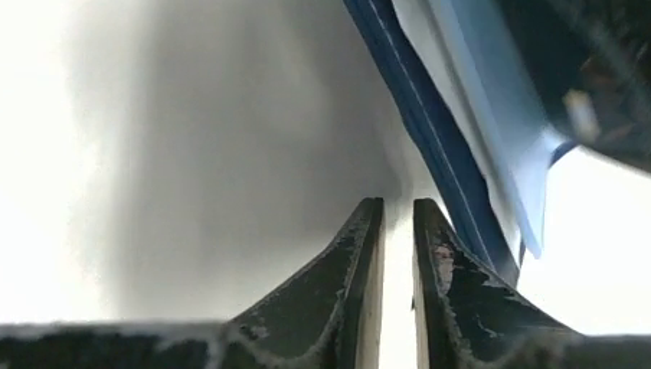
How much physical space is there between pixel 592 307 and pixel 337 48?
0.357 ft

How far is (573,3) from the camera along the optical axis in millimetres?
108

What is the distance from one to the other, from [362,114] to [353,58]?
0.044 feet

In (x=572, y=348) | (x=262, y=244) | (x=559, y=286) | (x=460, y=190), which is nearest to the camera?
(x=572, y=348)

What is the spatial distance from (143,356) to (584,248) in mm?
165

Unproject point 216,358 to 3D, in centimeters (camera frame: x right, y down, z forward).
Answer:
(-0.6, 0.9, 3.4)

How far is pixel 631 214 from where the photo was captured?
0.18 meters

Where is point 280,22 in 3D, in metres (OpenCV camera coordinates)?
(-0.010, -0.036, 0.139)

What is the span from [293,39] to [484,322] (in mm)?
85

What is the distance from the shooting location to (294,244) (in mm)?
147

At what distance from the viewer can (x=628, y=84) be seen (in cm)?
10.2

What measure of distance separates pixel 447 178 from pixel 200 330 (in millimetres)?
91

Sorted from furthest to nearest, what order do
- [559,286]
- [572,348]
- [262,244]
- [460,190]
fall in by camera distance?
[559,286] → [262,244] → [460,190] → [572,348]

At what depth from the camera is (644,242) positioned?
0.606 ft

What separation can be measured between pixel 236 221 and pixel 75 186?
0.03 meters

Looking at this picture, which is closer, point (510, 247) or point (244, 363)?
point (244, 363)

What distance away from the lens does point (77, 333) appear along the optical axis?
3.7cm

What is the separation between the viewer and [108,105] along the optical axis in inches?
5.13

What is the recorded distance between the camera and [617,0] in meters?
0.10

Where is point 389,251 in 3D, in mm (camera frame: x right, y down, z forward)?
(17, 17, 159)

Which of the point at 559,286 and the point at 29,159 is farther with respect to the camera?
the point at 559,286

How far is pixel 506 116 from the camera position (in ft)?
0.43

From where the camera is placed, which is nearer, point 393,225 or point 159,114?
point 159,114
